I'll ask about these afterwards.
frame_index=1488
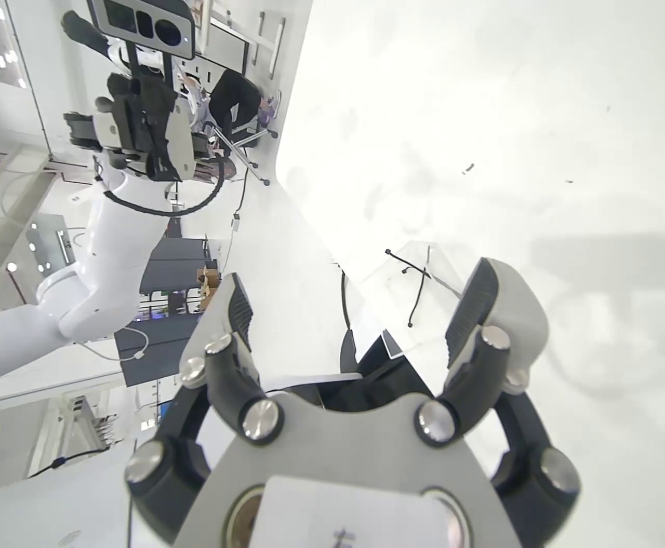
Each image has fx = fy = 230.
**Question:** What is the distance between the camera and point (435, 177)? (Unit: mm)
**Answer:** ~247 millimeters.

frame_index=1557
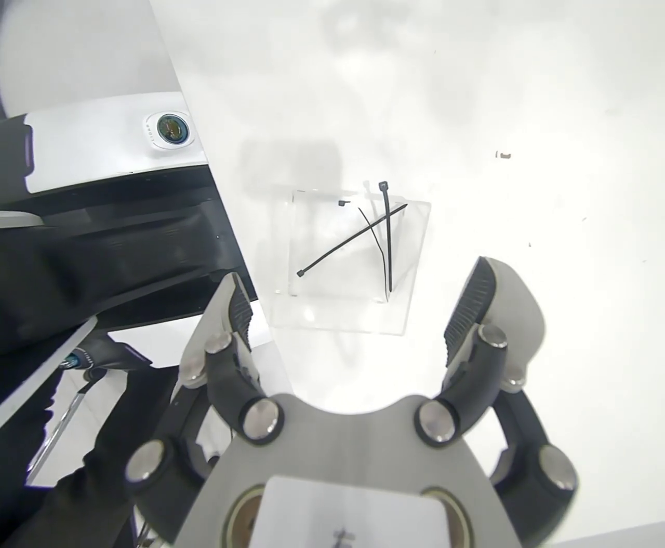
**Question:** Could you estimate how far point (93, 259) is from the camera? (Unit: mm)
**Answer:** ~425 millimeters.

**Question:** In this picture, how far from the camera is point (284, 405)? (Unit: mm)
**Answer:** ~61 millimeters.

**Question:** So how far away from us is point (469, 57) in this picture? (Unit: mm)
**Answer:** ~153 millimeters.

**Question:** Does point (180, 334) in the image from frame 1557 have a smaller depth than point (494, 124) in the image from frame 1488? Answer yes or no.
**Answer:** No.

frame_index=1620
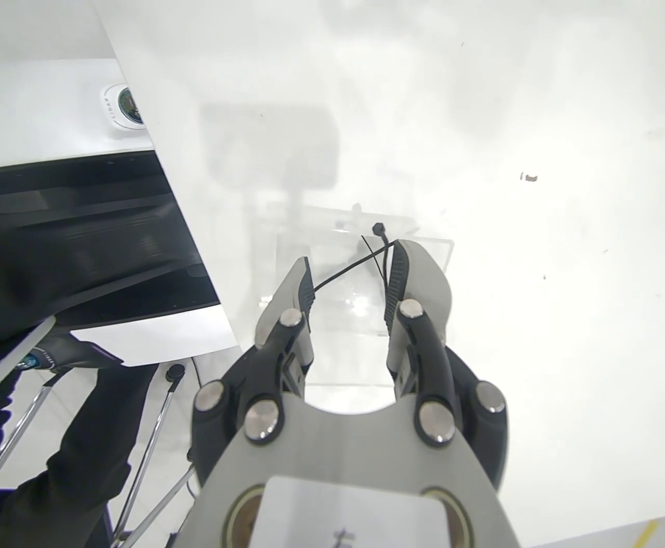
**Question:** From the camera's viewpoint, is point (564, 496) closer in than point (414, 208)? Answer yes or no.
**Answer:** No.

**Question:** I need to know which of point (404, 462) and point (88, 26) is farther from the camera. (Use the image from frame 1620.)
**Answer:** Point (88, 26).

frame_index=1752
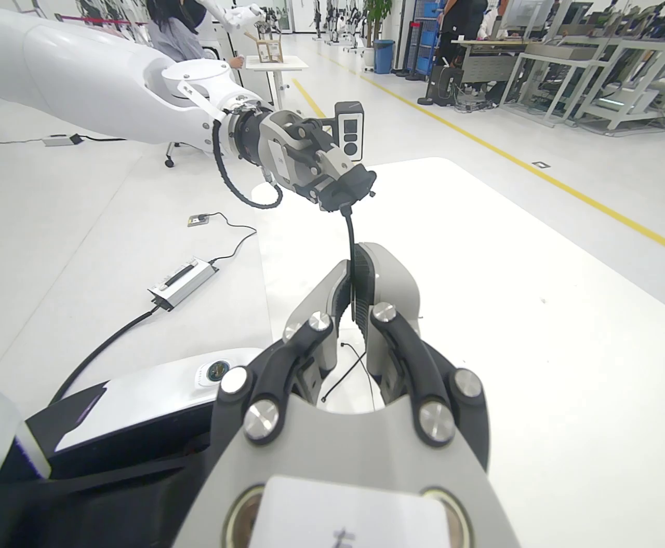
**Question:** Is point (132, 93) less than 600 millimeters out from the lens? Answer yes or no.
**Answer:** Yes.

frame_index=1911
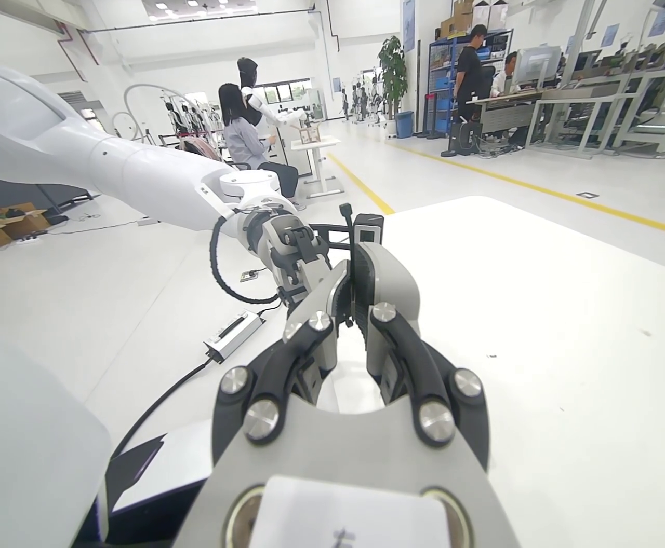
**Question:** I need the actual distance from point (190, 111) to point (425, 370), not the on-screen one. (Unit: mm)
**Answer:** ~6853 millimeters.

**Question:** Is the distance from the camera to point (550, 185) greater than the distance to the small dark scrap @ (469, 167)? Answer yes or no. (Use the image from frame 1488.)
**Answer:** No.

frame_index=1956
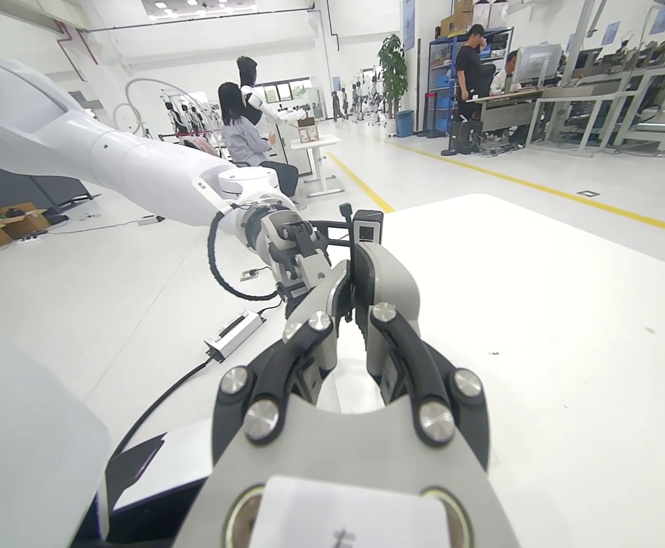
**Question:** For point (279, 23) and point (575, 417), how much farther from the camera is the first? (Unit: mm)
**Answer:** ~4715 millimeters.

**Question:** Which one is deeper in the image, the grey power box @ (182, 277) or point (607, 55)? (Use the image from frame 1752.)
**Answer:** Point (607, 55).

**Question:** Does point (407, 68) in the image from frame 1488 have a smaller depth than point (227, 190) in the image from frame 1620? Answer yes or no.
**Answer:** No.

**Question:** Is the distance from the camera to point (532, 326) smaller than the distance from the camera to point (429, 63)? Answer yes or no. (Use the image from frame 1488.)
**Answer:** Yes.

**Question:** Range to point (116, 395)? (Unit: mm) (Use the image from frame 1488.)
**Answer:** ~4178 millimeters.

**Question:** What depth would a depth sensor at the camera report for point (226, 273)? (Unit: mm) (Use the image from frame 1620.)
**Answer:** ~146 millimeters.

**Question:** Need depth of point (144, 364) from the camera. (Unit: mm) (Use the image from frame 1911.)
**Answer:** ~1187 millimeters.

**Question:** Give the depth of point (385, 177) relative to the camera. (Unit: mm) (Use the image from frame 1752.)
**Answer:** ~638 millimeters.

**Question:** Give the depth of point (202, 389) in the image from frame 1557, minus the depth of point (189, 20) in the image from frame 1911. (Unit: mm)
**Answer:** -4465 millimeters.

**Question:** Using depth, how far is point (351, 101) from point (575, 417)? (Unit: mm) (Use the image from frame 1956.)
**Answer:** ~6888 millimeters.

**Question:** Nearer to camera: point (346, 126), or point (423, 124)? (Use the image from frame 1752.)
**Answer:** Point (346, 126).

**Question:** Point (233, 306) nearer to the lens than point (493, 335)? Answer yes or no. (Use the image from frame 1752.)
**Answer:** No.

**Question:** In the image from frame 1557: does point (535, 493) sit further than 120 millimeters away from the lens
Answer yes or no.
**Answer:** No.

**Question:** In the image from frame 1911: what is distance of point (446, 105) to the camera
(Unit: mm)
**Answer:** ~4409 millimeters.

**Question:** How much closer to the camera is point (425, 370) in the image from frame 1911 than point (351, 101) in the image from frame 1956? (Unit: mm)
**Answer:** 5722 millimeters.

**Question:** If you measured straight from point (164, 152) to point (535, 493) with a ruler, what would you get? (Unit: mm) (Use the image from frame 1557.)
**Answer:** ~583 millimeters.

